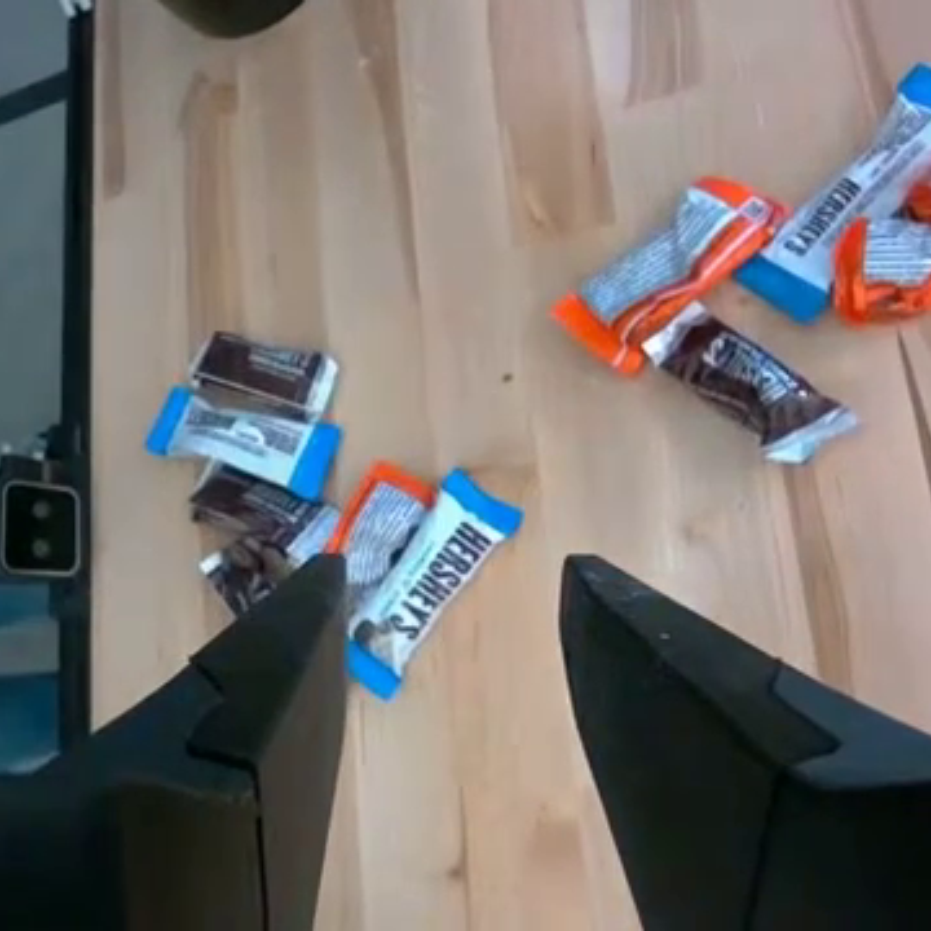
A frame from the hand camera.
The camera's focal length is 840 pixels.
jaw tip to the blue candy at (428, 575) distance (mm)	220
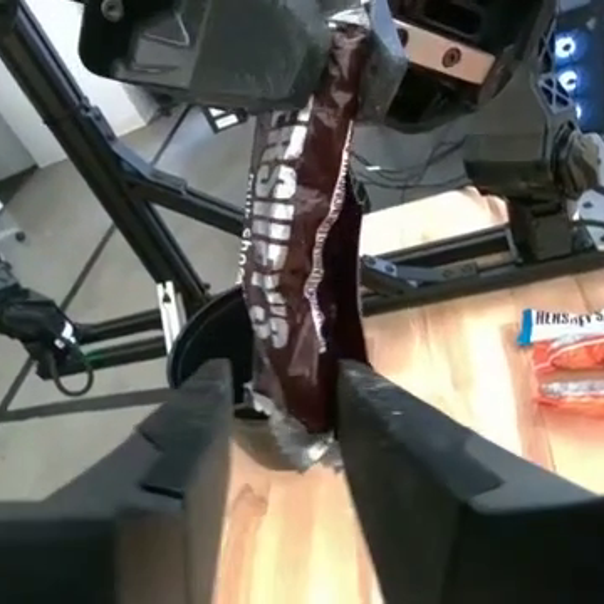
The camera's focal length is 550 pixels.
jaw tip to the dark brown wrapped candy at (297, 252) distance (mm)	28
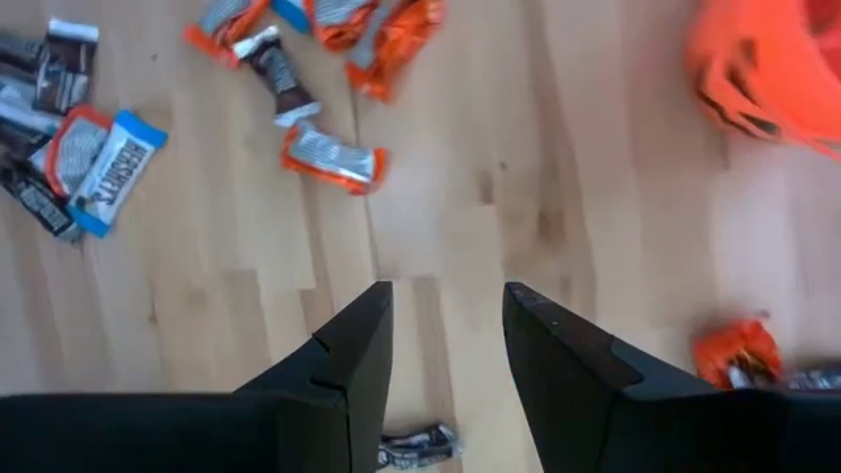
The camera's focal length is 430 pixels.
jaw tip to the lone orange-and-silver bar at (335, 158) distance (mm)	185
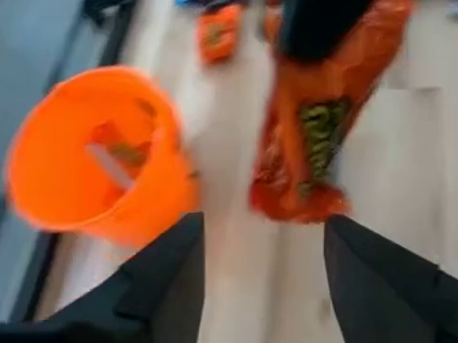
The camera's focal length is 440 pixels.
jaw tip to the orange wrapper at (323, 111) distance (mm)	33
